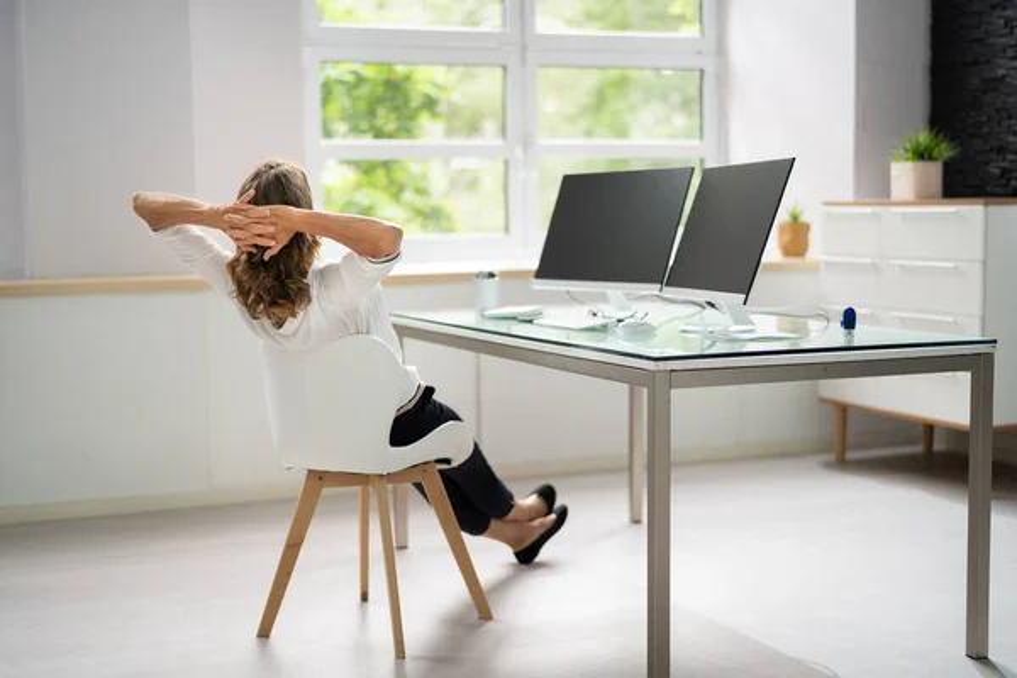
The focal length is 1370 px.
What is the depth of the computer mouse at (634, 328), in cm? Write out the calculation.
Endpoints: (617, 327), (656, 330)
Real size ≈ 9.1 cm
Apparent size = √((656 − 617)² + (330 − 327)²) = 39 px
Depth = focal length × real size / apparent size = 1370 × 9.1 / 39 = 319.7 cm
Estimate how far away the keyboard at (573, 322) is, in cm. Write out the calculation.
Endpoints: (533, 322), (610, 324)
Real size ≈ 20.7 cm
Apparent size = √((610 − 533)² + (324 − 322)²) = 77 px
Depth = focal length × real size / apparent size = 1370 × 20.7 / 77 = 368.3 cm
